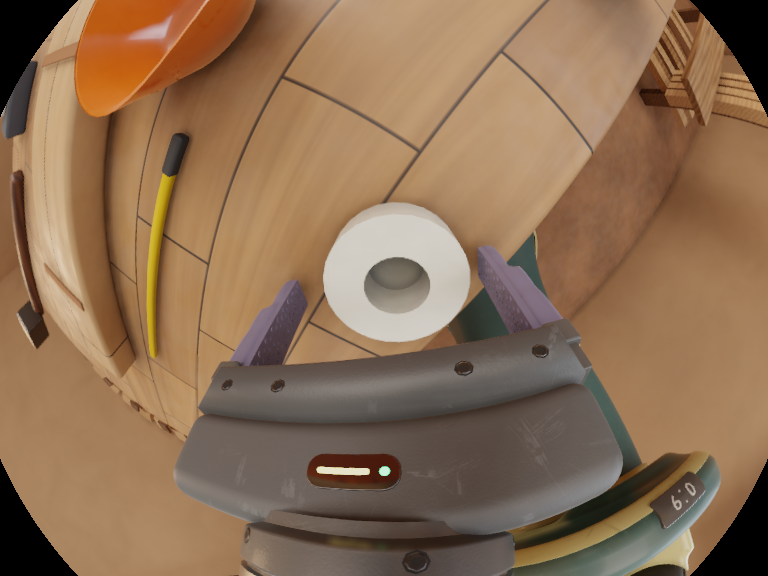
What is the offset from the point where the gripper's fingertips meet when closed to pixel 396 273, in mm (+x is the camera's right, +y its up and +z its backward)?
(6, 3, -8)

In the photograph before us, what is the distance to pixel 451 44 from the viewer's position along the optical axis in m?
0.086

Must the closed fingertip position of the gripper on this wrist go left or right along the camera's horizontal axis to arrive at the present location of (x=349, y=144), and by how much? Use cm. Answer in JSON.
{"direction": "left", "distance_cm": 2.0}

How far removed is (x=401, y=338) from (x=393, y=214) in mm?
77

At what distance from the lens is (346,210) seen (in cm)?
13.9

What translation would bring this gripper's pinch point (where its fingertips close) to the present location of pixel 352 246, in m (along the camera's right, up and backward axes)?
(-0.017, 0.014, 0.029)

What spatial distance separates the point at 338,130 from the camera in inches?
4.54

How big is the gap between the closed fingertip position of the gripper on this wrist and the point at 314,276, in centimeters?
4.9

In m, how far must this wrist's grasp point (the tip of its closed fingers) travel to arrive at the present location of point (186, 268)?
0.161

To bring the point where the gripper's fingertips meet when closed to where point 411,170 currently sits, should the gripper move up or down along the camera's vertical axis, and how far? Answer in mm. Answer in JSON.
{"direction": "up", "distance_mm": 57}

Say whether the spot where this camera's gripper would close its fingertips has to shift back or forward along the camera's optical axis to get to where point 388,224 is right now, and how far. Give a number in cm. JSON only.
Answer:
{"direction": "back", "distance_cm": 3.5}

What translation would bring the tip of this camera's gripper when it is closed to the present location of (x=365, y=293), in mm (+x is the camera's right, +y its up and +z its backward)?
(-12, -10, 13)

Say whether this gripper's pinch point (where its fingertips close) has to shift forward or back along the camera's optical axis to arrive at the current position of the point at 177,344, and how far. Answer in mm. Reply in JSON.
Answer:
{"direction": "forward", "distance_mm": 58}

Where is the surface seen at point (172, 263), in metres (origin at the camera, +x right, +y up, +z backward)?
(-0.175, 0.020, -0.158)

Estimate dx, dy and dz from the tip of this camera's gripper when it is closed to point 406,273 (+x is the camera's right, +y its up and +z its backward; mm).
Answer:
(12, 3, -8)

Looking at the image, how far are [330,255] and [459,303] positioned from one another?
7.6 centimetres

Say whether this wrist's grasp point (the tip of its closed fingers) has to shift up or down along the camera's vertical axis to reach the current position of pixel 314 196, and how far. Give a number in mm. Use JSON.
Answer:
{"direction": "up", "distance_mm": 46}

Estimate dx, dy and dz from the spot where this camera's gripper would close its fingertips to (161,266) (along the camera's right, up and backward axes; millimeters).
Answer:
(-195, 12, -7)

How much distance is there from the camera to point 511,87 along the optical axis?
96 millimetres

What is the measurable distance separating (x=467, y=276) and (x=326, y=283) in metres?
0.076
